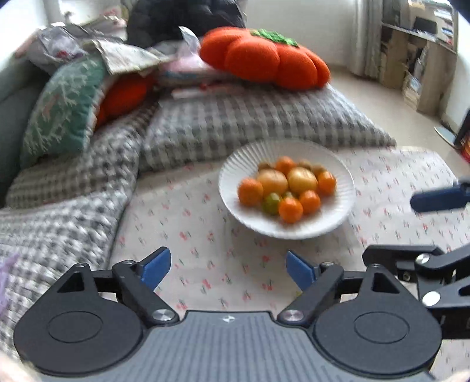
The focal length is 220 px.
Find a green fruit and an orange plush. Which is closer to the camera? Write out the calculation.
Green fruit: at (271, 202), depth ~ 30.1 cm
Orange plush: at (258, 56), depth ~ 40.3 cm
Compare the depths: 30.1 < 40.3
Closer to the camera: green fruit
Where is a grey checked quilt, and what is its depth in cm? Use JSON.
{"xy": [204, 127], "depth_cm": 41.8}
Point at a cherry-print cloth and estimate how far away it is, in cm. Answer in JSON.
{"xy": [224, 267], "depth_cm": 29.1}
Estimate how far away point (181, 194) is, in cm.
38.8
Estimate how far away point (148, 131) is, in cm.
45.4
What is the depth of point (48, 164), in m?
0.445
